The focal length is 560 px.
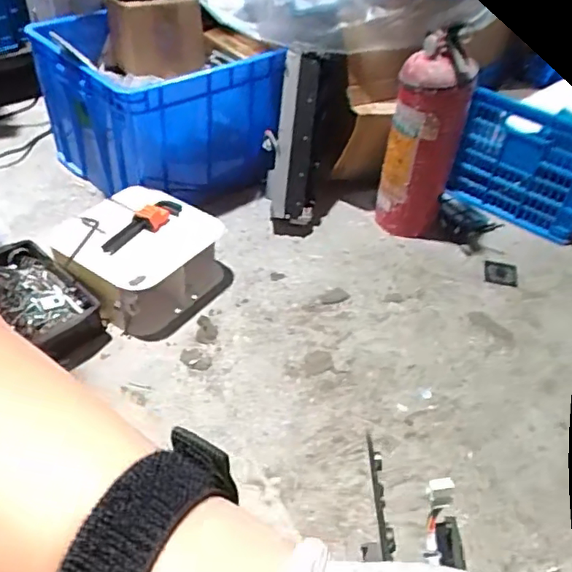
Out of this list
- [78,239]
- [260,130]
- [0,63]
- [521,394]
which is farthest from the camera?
[0,63]

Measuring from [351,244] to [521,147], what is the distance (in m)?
0.408

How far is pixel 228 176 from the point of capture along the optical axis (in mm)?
1373

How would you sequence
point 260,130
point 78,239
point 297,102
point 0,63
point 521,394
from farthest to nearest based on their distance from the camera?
1. point 0,63
2. point 260,130
3. point 297,102
4. point 78,239
5. point 521,394

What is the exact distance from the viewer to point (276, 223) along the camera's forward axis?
120.2 centimetres

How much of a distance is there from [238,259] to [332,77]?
0.407 metres

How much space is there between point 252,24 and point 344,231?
1.558 ft

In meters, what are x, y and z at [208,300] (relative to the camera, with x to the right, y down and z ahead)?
(-0.147, 0.028, 1.049)

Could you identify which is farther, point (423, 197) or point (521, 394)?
point (423, 197)

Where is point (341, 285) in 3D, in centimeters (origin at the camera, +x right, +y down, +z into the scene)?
(11.1, -0.1, 112.1)

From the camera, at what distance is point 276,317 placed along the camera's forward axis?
1.020m

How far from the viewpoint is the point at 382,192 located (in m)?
1.184

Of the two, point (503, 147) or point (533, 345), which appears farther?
point (503, 147)

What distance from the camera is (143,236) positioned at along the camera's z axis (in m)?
0.982

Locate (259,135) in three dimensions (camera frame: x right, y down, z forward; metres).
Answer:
(-0.061, -0.348, 1.281)

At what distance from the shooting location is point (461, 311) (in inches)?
41.63

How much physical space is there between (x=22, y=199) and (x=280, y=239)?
585 mm

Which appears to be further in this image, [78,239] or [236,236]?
[236,236]

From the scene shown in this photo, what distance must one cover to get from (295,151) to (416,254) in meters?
0.341

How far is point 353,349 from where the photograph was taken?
97.9 centimetres

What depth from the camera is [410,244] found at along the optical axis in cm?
120.4

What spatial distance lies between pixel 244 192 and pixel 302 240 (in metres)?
0.204

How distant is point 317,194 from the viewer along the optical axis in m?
1.222
